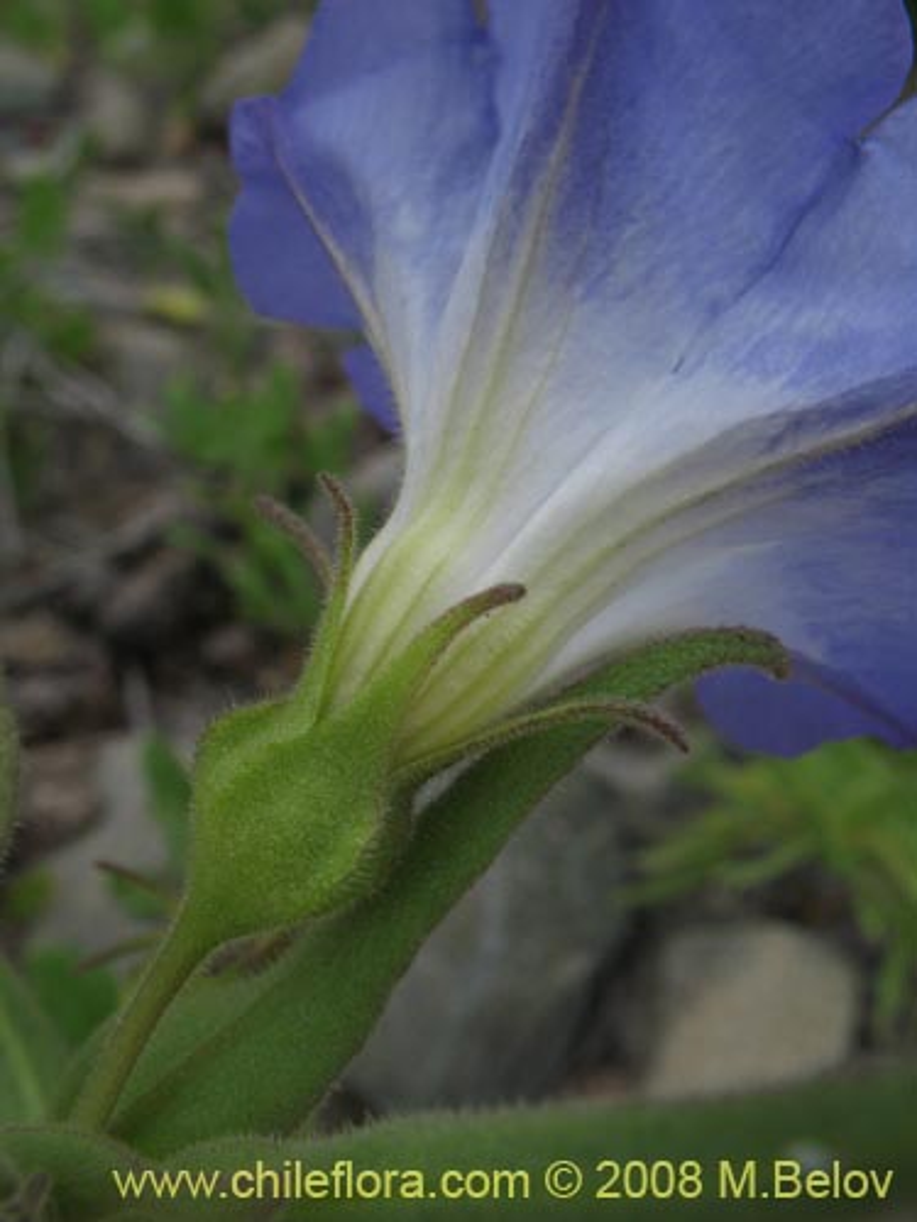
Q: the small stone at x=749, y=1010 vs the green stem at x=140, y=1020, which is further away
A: The small stone, it's more distant.
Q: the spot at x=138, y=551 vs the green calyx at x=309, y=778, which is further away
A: The spot at x=138, y=551, it's more distant.
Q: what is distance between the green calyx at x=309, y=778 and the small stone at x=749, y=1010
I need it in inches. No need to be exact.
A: 10 inches
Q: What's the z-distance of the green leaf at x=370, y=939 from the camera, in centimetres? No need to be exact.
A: About 16 centimetres.
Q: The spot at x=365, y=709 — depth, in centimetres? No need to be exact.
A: Its depth is about 15 centimetres.
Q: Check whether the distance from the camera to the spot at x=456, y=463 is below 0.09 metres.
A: No.
